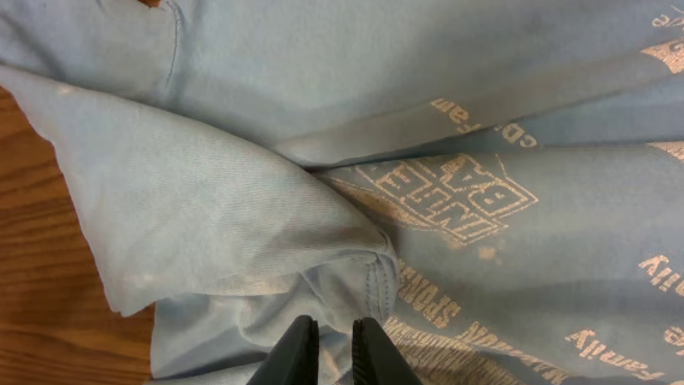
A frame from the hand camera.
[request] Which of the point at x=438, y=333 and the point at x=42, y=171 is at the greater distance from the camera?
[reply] the point at x=42, y=171
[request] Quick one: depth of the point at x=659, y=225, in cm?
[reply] 14.3 cm
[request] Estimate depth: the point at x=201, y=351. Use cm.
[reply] 17.9 cm
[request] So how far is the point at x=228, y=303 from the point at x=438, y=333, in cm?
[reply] 9.3 cm
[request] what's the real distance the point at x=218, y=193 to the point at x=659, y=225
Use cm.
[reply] 16.5 cm
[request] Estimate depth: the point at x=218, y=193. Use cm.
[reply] 15.4 cm
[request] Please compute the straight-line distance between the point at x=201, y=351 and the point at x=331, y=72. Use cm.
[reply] 13.9 cm
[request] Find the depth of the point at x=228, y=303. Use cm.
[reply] 17.4 cm
